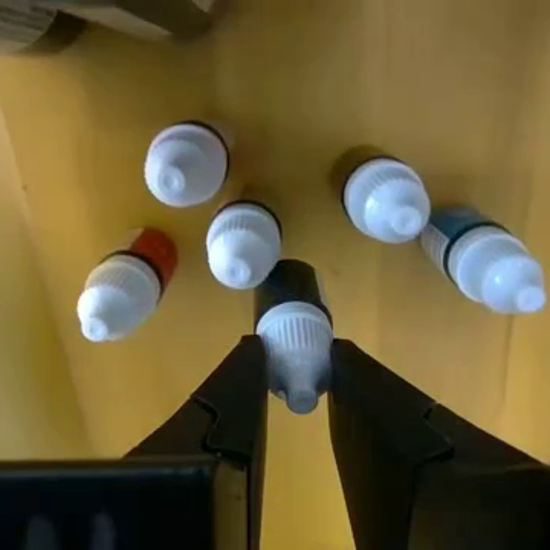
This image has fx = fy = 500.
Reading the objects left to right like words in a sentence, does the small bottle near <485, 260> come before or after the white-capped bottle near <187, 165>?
After
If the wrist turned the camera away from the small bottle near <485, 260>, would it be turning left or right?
Left
